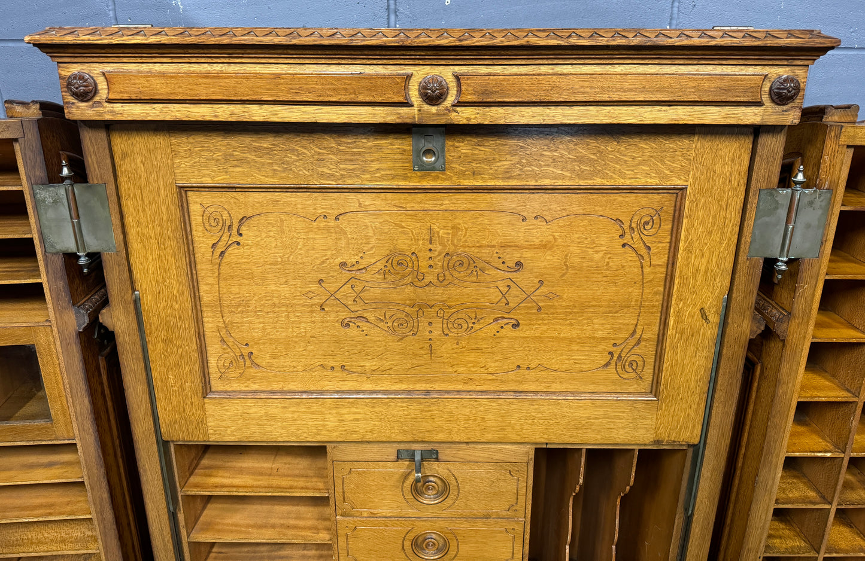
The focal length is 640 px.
what depth is the metal pin on hinge at (790, 223) at
I'd estimate 79.3 centimetres.

what depth is the wooden door panel at (431, 281) at
I'd estimate 82.5 centimetres.

what depth is the point at (525, 125) at
I'd estimate 76.0 centimetres.

what depth is the wooden molding strip at (419, 34) at
I'd estimate 72.2 centimetres.

what depth is the point at (391, 38) at
I'd estimate 71.5 centimetres.

